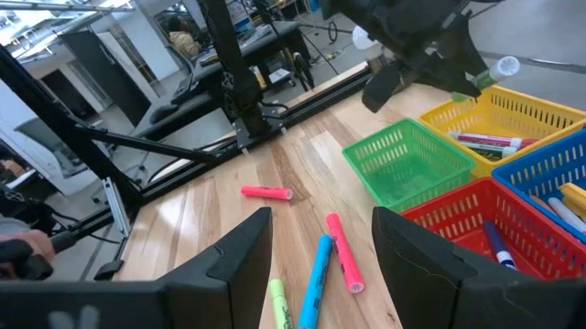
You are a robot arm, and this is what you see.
Prompt: closer to the fingers: the blue basket seen at (552, 167) or the magenta marker seen at (489, 140)
Response: the blue basket

Prompt: lateral delta fingertips to the green basket seen at (409, 165)
(in cm) Roughly is fine. Say it as you would aloud.
Response: sixteen centimetres to the right

Prompt: on the wrist cam picture how far up or down is the red basket seen at (548, 254) from where the fingers aim
(in cm) Roughly is fine. Say it as you would aloud.
Response: ten centimetres down

Prompt: How far sideways must you move the gripper to be aligned with the red basket seen at (548, 254), in cm? Roughly is fine. Say it as you would aloud.
Response: twenty centimetres to the right

Prompt: How far must the jaws travel forward to reach the level of the blue marker seen at (312, 302), in cm? Roughly is fine. Say it as you would aloud.
Response: fifteen centimetres

Prompt: wrist camera: gripper needs up or down to point at the blue marker seen at (312, 302)?
Response: down

Prompt: gripper pushed 22 centimetres where it points... still short of the green basket seen at (409, 165)?
Response: yes

